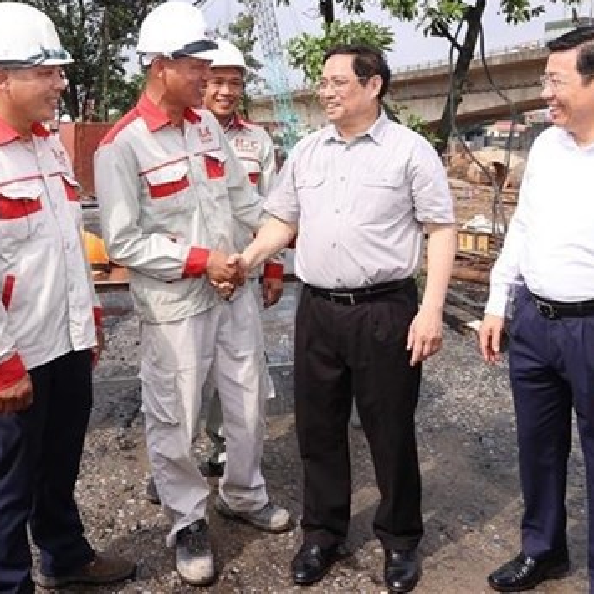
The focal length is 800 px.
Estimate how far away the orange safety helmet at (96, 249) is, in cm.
373.6
